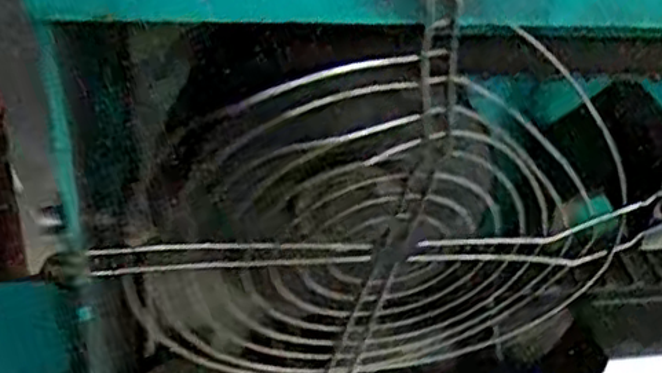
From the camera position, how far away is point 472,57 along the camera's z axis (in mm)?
239

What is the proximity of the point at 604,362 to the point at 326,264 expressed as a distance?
19.8cm

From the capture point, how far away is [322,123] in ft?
0.78

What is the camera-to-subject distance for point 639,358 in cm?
41.6

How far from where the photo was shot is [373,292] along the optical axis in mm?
306

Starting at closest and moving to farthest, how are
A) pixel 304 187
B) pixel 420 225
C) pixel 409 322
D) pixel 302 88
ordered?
pixel 302 88, pixel 304 187, pixel 420 225, pixel 409 322

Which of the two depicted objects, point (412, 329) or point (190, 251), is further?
point (412, 329)

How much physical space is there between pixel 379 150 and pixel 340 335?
98mm

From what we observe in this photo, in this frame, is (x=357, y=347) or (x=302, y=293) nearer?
(x=302, y=293)

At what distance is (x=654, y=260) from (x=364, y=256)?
5.23 inches

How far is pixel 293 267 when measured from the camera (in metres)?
0.28

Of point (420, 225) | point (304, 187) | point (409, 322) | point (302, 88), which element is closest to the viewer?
point (302, 88)

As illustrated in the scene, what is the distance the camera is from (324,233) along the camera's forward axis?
0.27 metres

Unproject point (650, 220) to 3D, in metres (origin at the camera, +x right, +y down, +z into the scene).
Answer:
(0.122, 0.013, 0.316)

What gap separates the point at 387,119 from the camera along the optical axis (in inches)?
9.54

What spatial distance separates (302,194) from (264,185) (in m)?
0.01

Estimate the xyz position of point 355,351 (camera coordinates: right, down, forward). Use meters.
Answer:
(0.010, 0.065, 0.332)

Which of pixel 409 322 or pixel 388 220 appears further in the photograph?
pixel 409 322

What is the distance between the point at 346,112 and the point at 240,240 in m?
0.06

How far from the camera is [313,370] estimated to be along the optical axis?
1.107 ft

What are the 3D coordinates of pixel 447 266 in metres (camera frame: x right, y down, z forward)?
(0.043, 0.029, 0.307)

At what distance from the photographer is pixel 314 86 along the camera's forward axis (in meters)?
0.23

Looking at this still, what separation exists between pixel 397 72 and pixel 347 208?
5.4 cm
